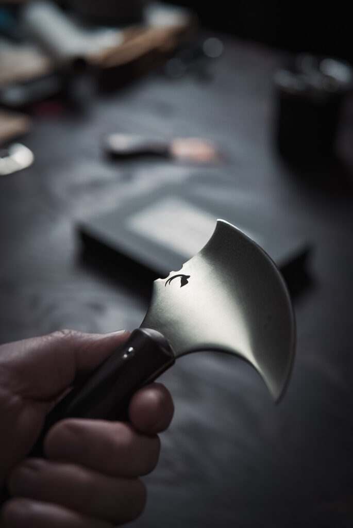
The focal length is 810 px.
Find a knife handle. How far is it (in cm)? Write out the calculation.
Position in the image: (113, 382)
Endpoints: (29, 455), (166, 340)
Size in pixels = √((166 - 29)² + (455 - 340)²) = 179 px
Actual size ≈ 9.2 cm
Distance = focal length · actual size / size in pixels = 810 · 9.2 / 179 = 41.6 cm
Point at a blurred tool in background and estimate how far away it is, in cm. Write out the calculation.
Position in the image: (163, 148)
Endpoints: (103, 144), (222, 152)
Size in pixels = √((222 - 103)² + (152 - 144)²) = 119 px
Actual size ≈ 13.0 cm
Distance = focal length · actual size / size in pixels = 810 · 13.0 / 119 = 88.5 cm
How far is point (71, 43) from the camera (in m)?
1.02
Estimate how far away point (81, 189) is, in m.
0.80
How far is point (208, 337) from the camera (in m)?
0.42
